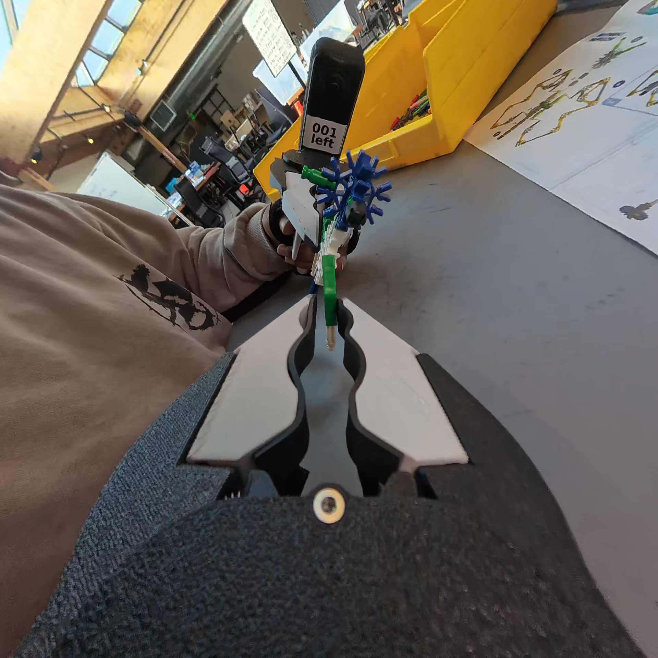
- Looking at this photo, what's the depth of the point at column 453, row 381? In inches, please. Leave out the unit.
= 3.4
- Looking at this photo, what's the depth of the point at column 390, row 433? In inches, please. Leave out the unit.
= 2.7
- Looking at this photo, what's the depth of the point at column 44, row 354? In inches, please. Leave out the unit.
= 10.2
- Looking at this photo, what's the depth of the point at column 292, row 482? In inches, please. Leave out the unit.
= 7.9
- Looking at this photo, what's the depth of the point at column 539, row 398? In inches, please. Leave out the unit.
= 5.4
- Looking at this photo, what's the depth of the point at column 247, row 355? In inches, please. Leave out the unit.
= 3.7
